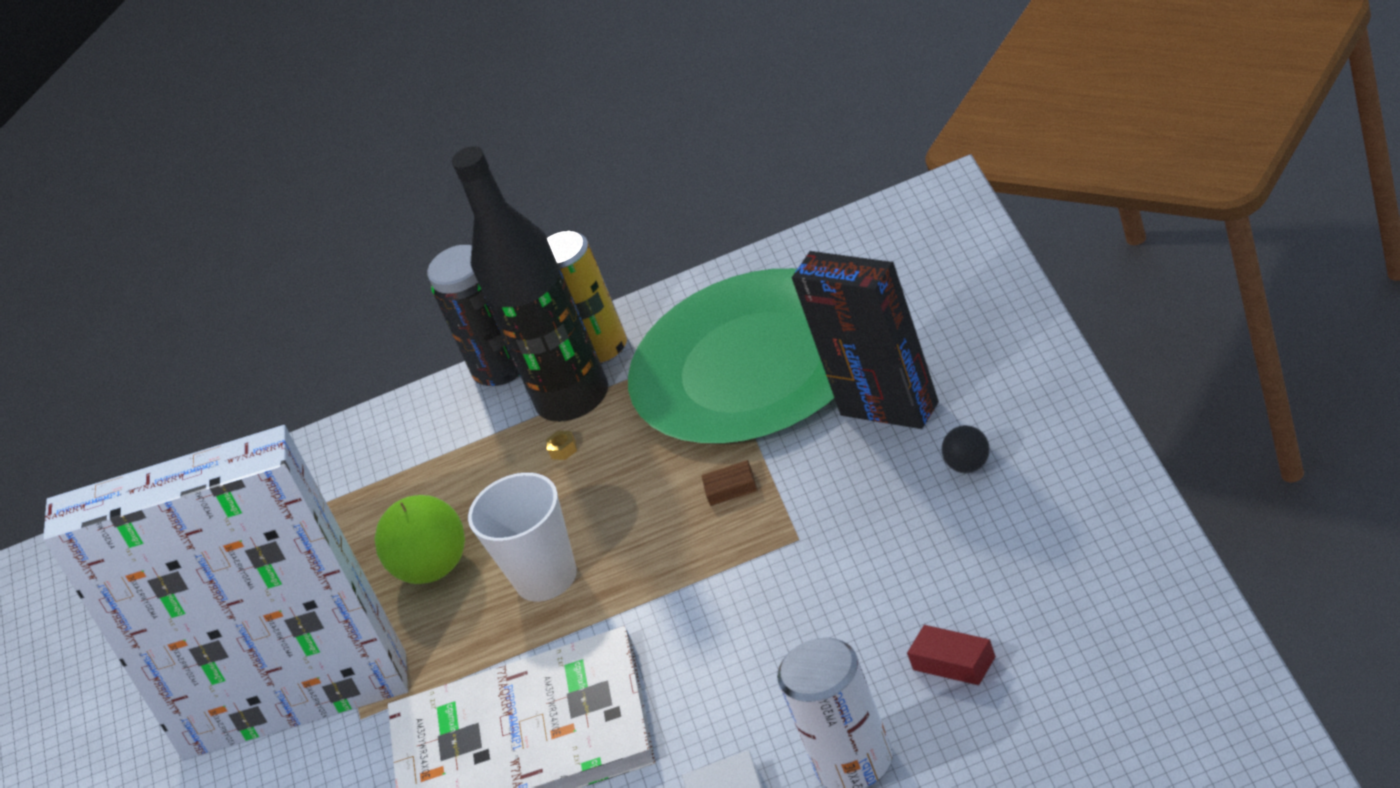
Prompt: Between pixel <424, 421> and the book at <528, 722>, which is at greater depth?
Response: pixel <424, 421>

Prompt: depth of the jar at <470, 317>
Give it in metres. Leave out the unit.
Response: 2.78

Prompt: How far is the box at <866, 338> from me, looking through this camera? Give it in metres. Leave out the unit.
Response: 2.57

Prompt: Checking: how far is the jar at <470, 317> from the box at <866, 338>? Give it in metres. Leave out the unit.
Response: 0.43

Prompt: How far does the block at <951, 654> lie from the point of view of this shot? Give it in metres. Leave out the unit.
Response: 2.38

